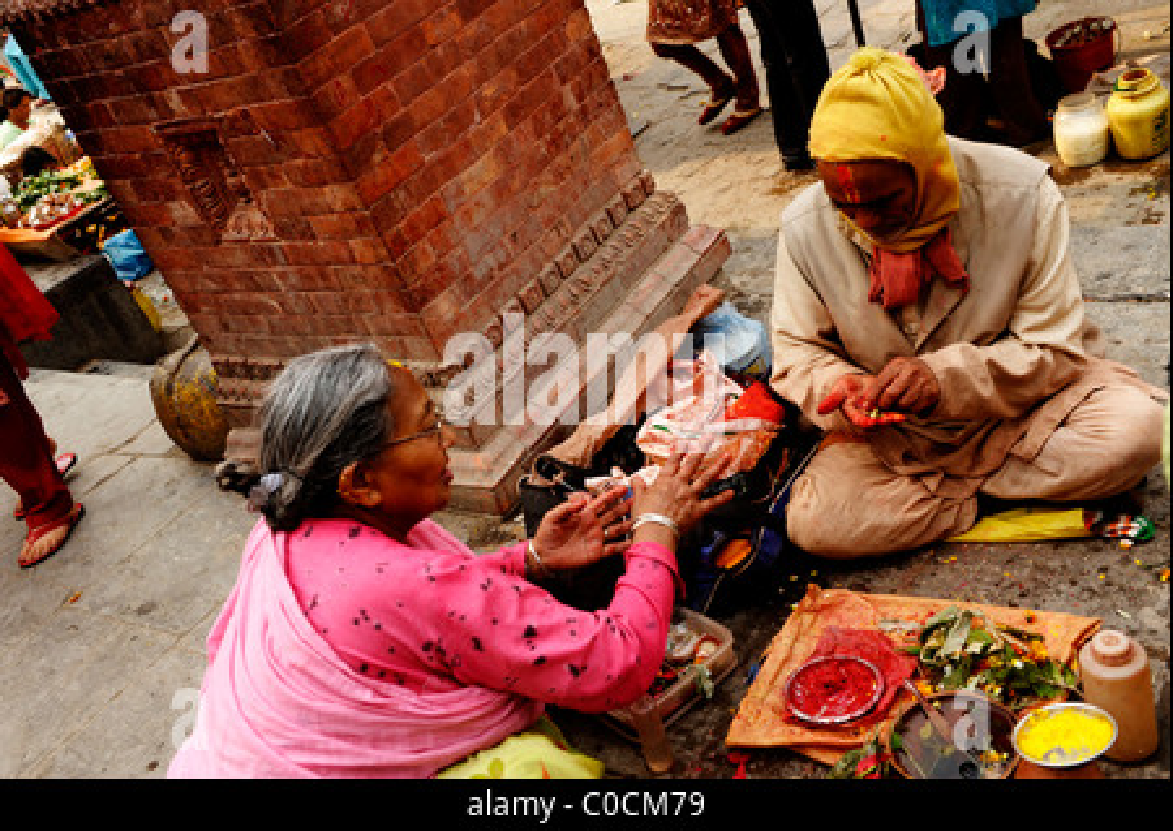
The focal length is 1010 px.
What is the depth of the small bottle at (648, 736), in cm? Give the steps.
Edges: (642, 699), (662, 774)
Real size: about 22.8 cm
Apparent size = sqrt((662 - 642)^2 + (774 - 699)^2) = 78 px
Distance = focal length * real size / apparent size = 1010 * 22.8 / 78 = 295.2 cm
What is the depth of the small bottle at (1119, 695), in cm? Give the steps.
Edges: (1108, 629), (1130, 763)
Real size: about 30.8 cm
Apparent size = sqrt((1130 - 1108)^2 + (763 - 629)^2) = 136 px
Distance = focal length * real size / apparent size = 1010 * 30.8 / 136 = 228.7 cm
